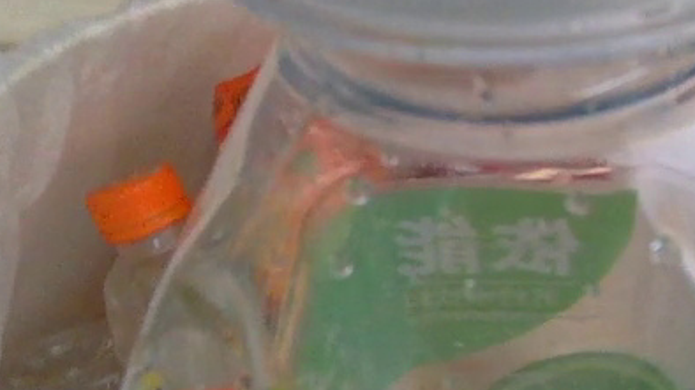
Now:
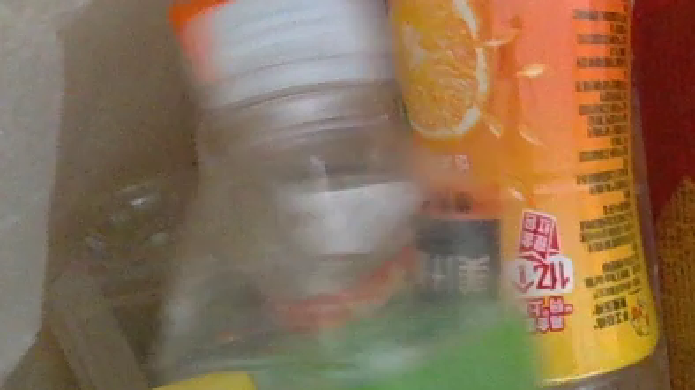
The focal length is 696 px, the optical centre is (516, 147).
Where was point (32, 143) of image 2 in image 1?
out of view
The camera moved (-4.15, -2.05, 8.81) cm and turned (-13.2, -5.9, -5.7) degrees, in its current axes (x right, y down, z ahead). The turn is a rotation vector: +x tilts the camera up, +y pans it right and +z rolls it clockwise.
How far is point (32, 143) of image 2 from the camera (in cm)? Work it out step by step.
In image 1: out of view, so can't triangulate
Estimated depth ~ 11.4 cm
